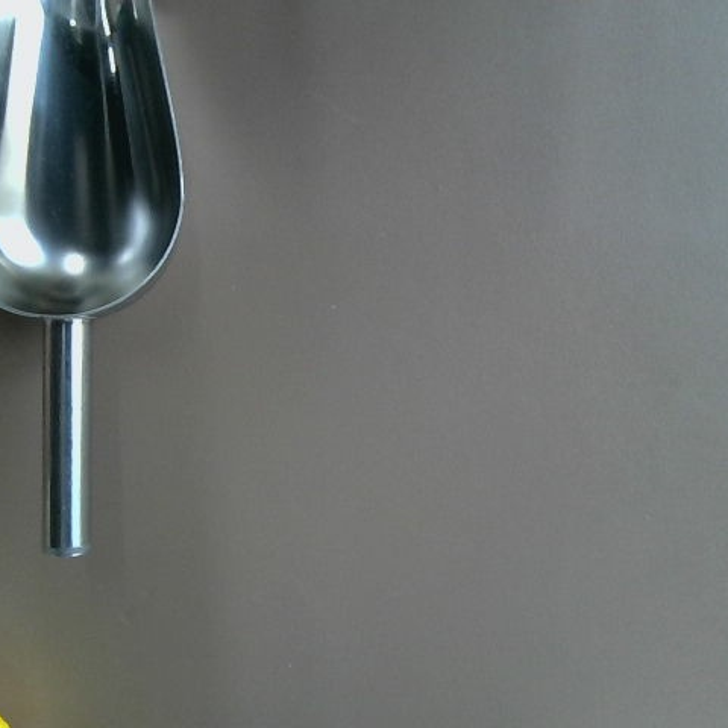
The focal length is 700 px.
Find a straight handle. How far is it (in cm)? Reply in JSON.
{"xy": [65, 334], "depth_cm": 28.1}
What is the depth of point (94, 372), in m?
0.32
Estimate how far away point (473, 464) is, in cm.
33.4
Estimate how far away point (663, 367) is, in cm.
32.9
